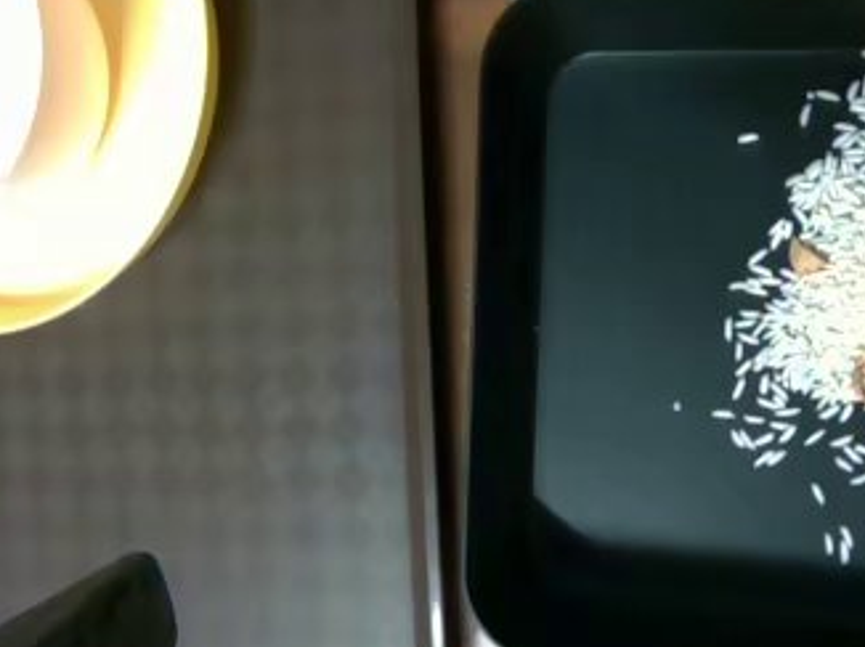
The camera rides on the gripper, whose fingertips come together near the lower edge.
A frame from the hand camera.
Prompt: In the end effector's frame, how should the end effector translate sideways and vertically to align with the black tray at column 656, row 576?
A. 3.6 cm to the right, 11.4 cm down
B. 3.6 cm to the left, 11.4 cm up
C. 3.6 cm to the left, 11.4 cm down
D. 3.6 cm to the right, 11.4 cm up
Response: A

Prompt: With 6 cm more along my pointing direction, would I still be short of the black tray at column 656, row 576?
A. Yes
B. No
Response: A

